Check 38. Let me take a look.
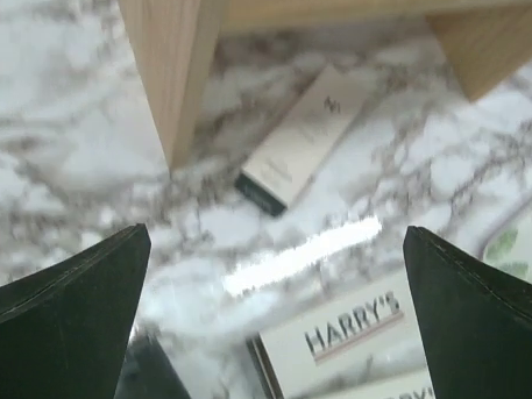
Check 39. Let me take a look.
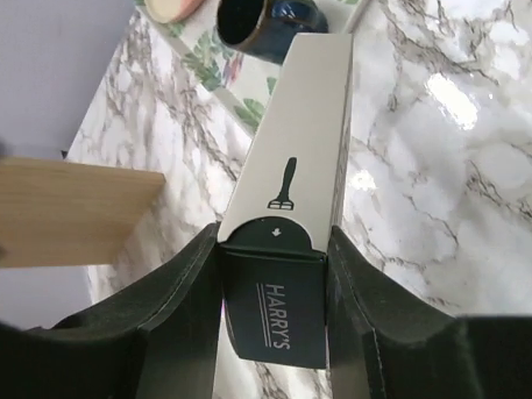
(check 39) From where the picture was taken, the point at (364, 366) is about six centimetres away.
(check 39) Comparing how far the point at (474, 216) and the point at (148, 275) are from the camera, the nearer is the point at (148, 275).
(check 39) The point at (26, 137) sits eighty-nine centimetres from the camera.
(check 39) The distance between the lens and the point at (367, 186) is thirty-six centimetres.
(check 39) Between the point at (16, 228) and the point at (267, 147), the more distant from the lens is the point at (16, 228).
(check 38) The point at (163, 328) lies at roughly thirty-nine centimetres from the camera.
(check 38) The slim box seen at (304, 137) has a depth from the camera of forty-five centimetres.
